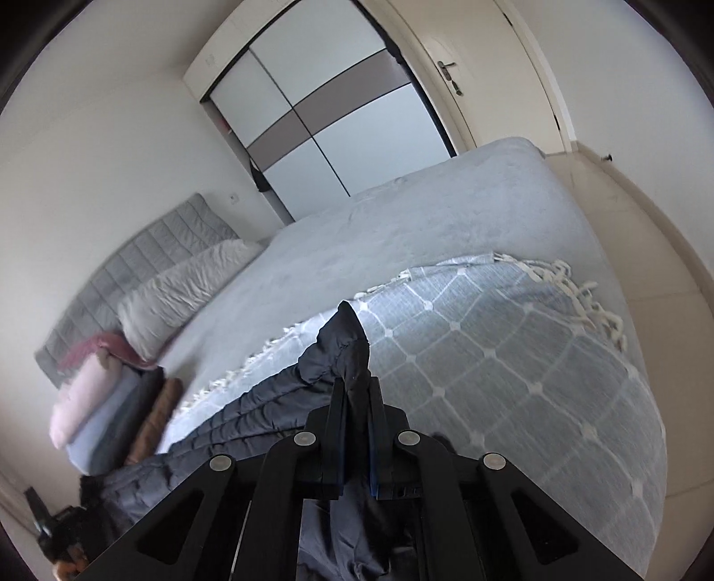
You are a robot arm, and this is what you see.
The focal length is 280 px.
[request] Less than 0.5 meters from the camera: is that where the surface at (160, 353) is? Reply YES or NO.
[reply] NO.
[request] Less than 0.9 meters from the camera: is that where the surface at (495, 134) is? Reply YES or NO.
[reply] NO.
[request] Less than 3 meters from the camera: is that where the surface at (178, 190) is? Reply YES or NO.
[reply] YES.
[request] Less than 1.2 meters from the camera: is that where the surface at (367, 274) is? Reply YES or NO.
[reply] YES.
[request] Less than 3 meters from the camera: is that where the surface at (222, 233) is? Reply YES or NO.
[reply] YES.
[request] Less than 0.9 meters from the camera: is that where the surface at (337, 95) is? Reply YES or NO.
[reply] NO.
